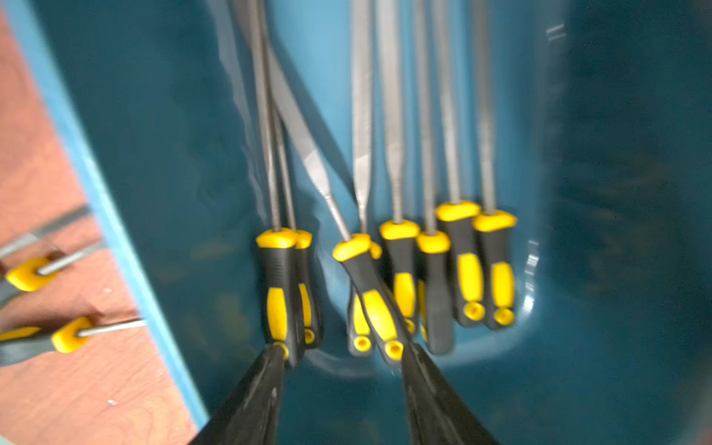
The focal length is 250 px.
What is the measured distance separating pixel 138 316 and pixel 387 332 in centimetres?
14.0

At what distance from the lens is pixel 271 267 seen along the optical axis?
10.8cm

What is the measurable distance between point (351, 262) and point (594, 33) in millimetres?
122

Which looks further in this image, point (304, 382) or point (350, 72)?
point (304, 382)

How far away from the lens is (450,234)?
115mm

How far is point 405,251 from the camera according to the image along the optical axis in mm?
115

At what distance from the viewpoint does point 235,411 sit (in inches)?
2.50

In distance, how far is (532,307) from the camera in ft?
0.45

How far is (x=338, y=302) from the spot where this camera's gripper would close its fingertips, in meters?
0.04

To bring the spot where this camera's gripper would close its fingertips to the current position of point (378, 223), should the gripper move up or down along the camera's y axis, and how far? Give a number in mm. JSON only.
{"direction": "up", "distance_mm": 49}

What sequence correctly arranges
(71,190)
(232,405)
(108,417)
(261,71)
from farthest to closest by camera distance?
(108,417) > (71,190) > (261,71) > (232,405)

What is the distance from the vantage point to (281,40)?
0.10m

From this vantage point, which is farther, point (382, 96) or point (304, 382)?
point (304, 382)

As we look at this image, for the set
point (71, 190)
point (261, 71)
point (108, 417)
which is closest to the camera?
point (261, 71)

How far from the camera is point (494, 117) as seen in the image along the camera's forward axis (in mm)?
108

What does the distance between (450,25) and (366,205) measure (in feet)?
0.24

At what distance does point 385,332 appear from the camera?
4.28 inches

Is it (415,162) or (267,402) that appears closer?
(267,402)

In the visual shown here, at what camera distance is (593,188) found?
105 mm

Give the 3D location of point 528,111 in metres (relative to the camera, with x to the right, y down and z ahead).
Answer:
(0.079, -0.044, 0.109)

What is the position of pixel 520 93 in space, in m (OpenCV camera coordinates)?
(0.074, -0.050, 0.106)

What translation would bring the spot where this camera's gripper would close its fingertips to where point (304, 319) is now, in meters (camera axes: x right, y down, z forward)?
(-0.021, -0.007, 0.023)

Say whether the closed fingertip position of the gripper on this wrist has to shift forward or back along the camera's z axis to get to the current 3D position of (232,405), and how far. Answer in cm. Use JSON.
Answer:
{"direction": "back", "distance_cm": 3.0}

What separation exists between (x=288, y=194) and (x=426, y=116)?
0.219 feet

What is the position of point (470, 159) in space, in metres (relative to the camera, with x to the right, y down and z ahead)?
(0.055, -0.026, 0.113)

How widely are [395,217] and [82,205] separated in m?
0.15
